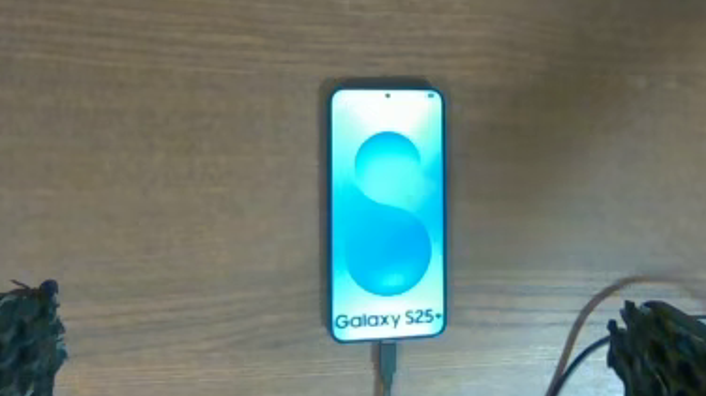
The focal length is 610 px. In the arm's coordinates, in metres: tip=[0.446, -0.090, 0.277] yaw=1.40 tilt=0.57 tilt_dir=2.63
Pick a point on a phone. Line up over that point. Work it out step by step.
Phone: pixel (389, 224)
Going straight down, the gripper lands at: (250, 204)
Gap right in the image ~ 0.086 m
Gap up in the image ~ -0.012 m
Image right, in the arm's axes = (cos(yaw), sin(yaw)) = (cos(1.40), sin(1.40)) = (0.170, 0.985)
Image up, in the arm's axes = (-sin(yaw), cos(yaw)) = (-0.985, 0.170)
Move = gap right * image right + gap up * image up = 0.086 * (0.170, 0.985) + (-0.012) * (-0.985, 0.170) = (0.026, 0.083) m
Goal = tip + move = (0.446, -0.090) + (0.026, 0.083) = (0.472, -0.007) m
Length of the move = sqrt(0.026**2 + 0.083**2) = 0.087 m
Lined up before the move (within 0.02 m)? 0.087 >= 0.02, so no
